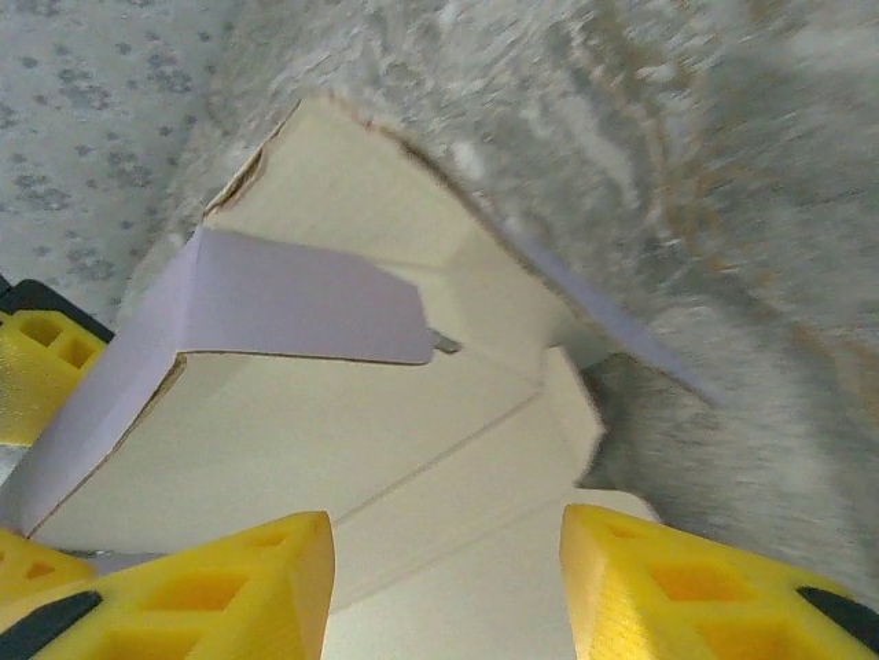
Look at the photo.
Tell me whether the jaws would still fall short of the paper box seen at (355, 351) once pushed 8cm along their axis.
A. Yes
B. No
B. No
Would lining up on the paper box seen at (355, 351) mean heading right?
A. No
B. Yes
A. No
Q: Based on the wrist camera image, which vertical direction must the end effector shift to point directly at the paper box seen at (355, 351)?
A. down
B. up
B. up
